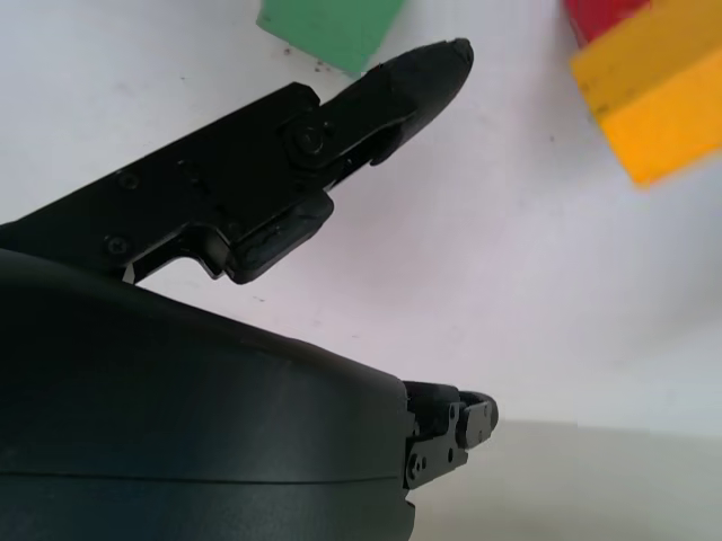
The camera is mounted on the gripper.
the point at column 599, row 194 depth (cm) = 33.4
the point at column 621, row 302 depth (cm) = 46.0
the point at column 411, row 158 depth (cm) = 30.5
